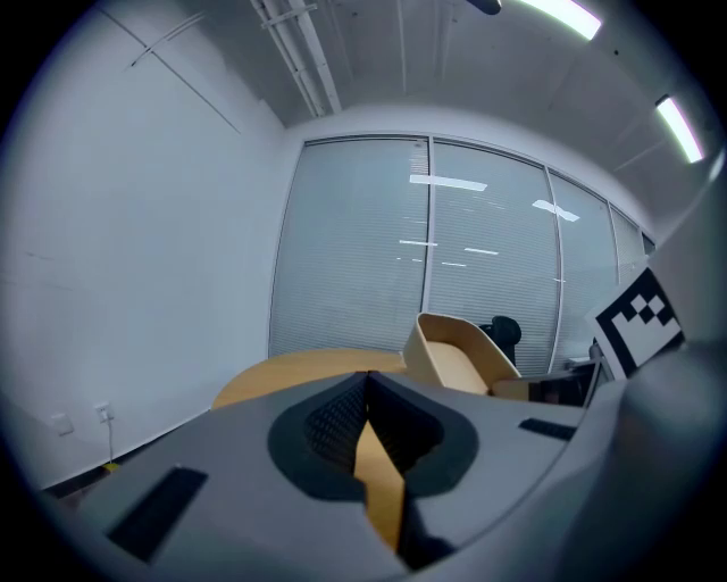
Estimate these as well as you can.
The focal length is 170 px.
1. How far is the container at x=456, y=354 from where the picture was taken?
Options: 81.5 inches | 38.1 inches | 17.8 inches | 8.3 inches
8.3 inches
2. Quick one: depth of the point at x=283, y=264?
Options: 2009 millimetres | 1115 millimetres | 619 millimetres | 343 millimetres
1115 millimetres
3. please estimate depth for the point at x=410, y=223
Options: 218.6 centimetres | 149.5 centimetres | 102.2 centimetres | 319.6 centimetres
102.2 centimetres
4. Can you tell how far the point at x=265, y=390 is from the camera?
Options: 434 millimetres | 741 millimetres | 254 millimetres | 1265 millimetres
434 millimetres
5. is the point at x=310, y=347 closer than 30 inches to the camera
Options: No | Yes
No
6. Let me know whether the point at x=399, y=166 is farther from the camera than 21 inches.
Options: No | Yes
Yes
